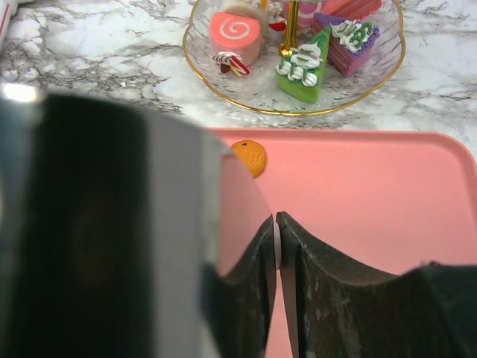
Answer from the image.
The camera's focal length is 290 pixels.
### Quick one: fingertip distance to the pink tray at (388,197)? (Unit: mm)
Roughly 185 millimeters.

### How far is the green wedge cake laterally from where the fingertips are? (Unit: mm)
It comes to 65 millimeters to the right.

